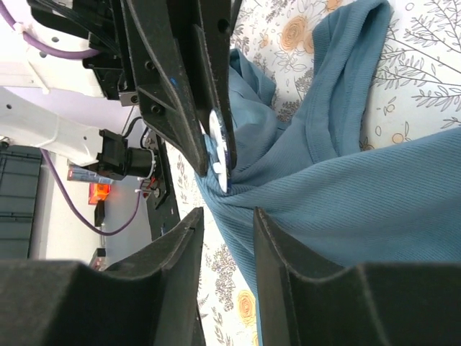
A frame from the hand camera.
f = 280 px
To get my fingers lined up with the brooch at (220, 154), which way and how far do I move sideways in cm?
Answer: 0.4 to the left
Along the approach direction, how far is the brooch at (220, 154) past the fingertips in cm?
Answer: 2.3
